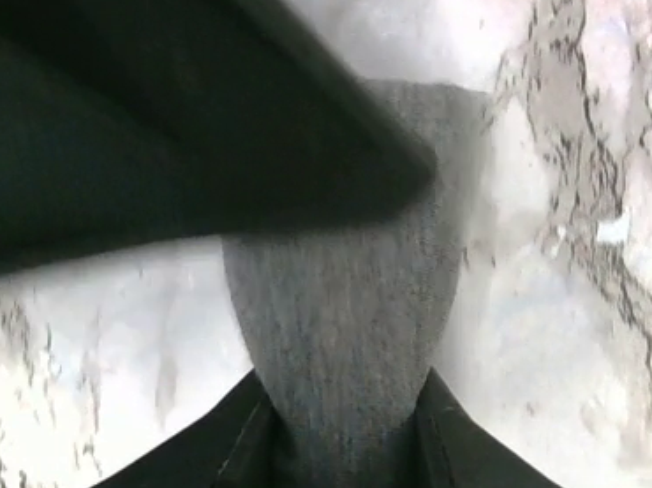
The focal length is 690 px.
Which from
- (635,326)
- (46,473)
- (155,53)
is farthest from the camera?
(46,473)

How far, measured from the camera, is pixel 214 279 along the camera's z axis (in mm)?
174

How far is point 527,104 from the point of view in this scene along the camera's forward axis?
5.96 inches

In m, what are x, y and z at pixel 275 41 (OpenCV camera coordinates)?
(-0.006, -0.026, 0.091)

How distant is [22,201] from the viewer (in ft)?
0.297

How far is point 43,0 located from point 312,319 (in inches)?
2.22

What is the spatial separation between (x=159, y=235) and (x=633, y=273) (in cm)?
10.7

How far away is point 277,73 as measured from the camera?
94 millimetres

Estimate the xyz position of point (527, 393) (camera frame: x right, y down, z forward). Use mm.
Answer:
(49, 36, 161)

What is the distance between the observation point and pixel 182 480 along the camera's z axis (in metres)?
0.081

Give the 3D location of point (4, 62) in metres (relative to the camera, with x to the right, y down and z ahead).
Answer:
(-0.036, -0.020, 0.082)

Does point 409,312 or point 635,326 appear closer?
point 409,312

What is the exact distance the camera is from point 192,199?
9.9 cm

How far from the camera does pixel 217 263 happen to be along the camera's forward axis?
0.569ft

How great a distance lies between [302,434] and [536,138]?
0.281 ft

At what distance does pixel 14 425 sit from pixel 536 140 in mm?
157

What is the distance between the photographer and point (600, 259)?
15.3 centimetres

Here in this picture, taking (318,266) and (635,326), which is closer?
(318,266)

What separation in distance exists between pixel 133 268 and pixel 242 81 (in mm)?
98

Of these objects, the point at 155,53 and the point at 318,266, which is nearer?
the point at 155,53

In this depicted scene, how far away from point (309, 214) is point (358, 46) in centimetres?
6.6

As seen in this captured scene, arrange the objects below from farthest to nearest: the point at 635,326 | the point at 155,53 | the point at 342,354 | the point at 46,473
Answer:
the point at 46,473 → the point at 635,326 → the point at 342,354 → the point at 155,53

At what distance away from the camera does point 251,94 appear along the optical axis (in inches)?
3.70
